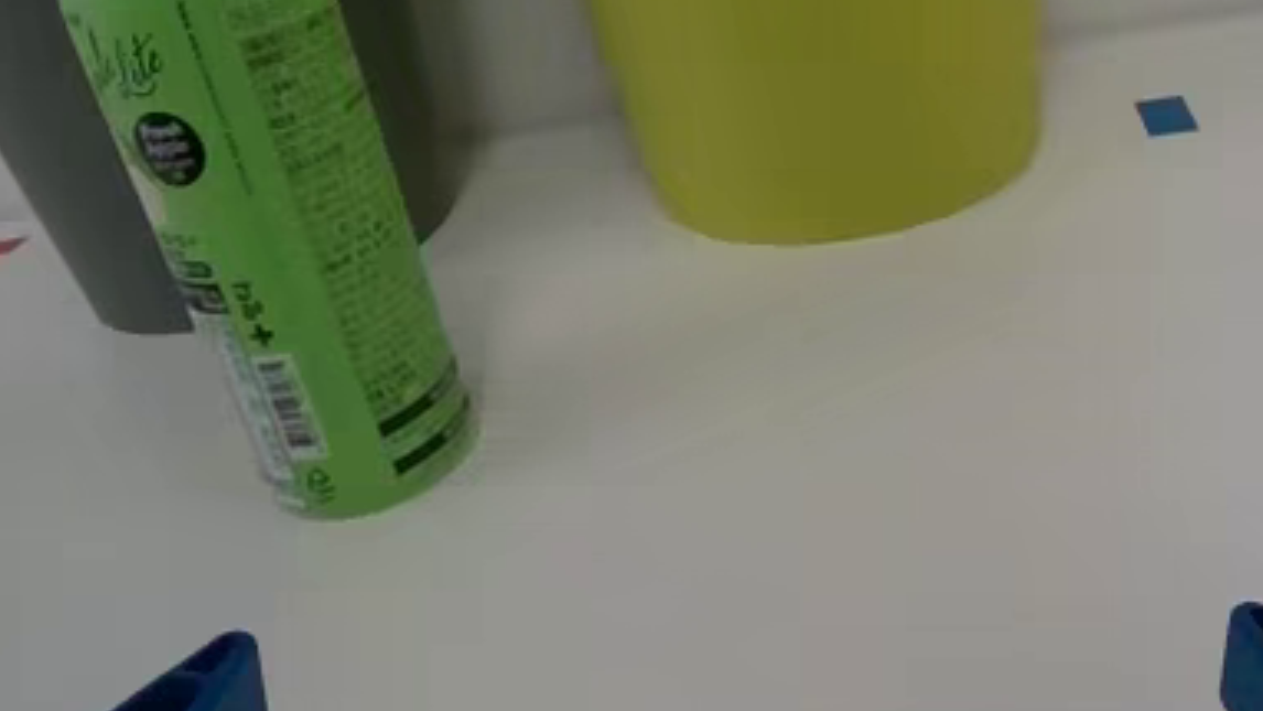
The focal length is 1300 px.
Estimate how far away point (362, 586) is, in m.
0.336
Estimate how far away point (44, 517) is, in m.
0.397
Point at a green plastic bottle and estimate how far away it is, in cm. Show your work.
Position in the image: (219, 47)
Endpoints: (126, 162), (363, 77)
Apparent span = sqrt((363 - 126)**2 + (162 - 77)**2) = 252 px
Real span ~ 6.1 cm
Distance = focal length * real span / apparent span = 1300 * 6.1 / 252 = 31.5 cm
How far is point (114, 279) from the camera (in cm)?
49.6
